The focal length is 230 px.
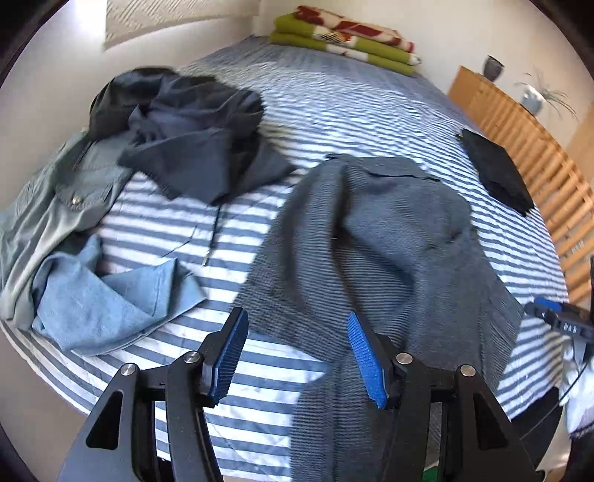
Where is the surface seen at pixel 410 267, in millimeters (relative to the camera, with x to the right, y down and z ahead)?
(117, 14, 219)

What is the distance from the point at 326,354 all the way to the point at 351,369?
2.8cm

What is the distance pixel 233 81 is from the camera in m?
0.461

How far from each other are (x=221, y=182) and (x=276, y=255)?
0.101 m

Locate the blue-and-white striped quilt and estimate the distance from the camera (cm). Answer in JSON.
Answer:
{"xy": [316, 111], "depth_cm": 41.3}

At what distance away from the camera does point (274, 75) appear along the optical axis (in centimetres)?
50.7

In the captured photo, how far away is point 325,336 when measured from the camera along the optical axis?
18.7cm

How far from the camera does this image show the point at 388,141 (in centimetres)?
39.5

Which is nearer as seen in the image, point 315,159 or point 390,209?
point 390,209

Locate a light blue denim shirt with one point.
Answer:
(92, 289)

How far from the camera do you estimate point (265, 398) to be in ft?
0.576

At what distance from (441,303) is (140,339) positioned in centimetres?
28.9

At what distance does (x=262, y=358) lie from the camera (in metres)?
0.193

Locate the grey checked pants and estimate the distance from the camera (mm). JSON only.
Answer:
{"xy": [371, 241], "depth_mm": 236}

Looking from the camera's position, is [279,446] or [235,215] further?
[235,215]

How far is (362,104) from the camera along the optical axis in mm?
476

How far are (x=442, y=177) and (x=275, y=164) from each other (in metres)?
0.332

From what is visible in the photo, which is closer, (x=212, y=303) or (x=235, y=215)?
(x=212, y=303)

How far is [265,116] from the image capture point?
37.7 cm

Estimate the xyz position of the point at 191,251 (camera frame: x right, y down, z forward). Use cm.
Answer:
(-11.7, -0.2, 23.1)
